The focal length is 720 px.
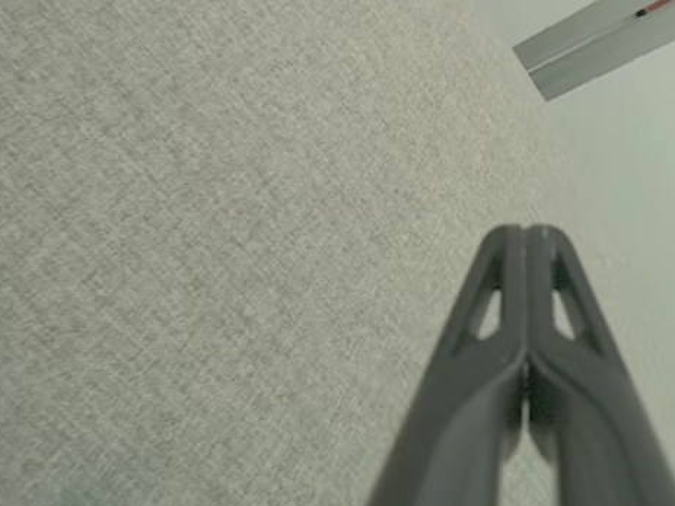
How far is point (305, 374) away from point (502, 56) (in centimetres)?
25.6

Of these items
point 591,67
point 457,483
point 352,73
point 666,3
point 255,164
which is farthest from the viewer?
point 591,67

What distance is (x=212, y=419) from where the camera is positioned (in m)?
0.189

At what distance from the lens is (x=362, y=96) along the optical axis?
0.273 m

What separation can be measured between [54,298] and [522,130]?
0.270m

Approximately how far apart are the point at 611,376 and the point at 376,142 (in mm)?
205

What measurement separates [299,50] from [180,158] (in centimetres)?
7.3

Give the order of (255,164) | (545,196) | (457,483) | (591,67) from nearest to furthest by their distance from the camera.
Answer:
(457,483)
(255,164)
(545,196)
(591,67)

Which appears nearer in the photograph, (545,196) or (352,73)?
(352,73)

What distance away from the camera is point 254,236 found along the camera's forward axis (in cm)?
21.4

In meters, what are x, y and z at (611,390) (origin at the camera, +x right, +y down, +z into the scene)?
(0.028, 0.014, 0.070)

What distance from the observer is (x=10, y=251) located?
17.0 centimetres

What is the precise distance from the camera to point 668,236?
814mm

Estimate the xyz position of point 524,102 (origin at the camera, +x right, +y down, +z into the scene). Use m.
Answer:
(0.106, -0.087, 0.391)

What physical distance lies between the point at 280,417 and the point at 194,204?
6.2 cm

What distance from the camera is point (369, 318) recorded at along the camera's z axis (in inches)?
9.24

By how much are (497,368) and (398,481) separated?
0.017 metres

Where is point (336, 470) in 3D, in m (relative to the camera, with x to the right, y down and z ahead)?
(0.000, 0.061, 0.208)

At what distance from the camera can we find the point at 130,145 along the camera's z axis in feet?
0.647

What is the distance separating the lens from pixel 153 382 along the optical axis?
18.2 cm

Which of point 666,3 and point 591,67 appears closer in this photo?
point 666,3

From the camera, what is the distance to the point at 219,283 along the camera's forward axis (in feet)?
0.662

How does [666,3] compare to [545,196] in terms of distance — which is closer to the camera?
[545,196]
